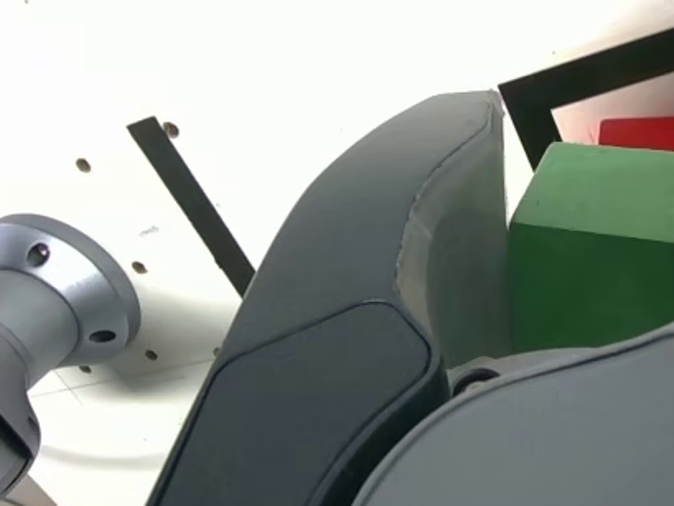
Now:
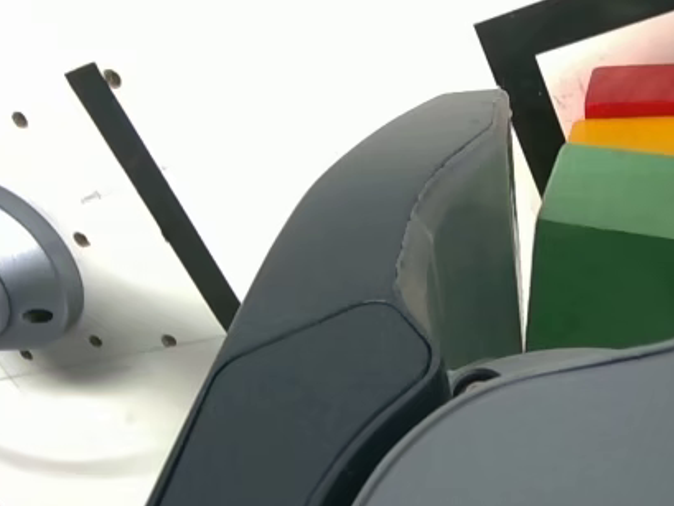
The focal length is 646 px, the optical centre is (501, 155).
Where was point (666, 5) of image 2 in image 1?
[662, 69]
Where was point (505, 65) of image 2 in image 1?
[524, 117]
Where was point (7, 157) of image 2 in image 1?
[71, 197]
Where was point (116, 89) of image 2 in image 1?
[174, 139]
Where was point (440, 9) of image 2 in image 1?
[468, 72]
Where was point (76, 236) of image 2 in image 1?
[135, 265]
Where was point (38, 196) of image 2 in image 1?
[99, 231]
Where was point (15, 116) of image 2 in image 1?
[79, 162]
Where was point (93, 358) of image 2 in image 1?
[150, 370]
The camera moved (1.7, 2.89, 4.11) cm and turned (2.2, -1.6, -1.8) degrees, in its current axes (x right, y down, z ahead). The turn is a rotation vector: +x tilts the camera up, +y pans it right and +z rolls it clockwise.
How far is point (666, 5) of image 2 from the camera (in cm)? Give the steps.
Match in image 1: (662, 69)
Lens distortion: small
With the camera's turn undone = (662, 69) rotated by (-2.2, 1.6, 1.8) degrees = (683, 99)
Disparity in y = 99 - 5 = 94 px
Pixels from centre = 99 - 155 = -56 px
Depth = (focal length · move down - pixels from centre · move ahead) / disparity = (646 · 2.89 - (-56) · 4.11) / 94 = (1866.94 - (-230.16)) / 94 = 2097.1 / 94 = 22.3 cm
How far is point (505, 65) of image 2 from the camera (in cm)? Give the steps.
Match in image 1: (524, 117)
Lens distortion: small
With the camera's turn undone = (524, 117) rotated by (-2.2, 1.6, 1.8) degrees = (543, 143)
Disparity in y = 143 - 65 = 78 px
Pixels from centre = 143 - 155 = -12 px
Depth = (focal length · move down - pixels from centre · move ahead) / disparity = (646 · 2.89 - (-12) · 4.11) / 78 = (1866.94 - (-49.32)) / 78 = 1916.26 / 78 = 24.6 cm
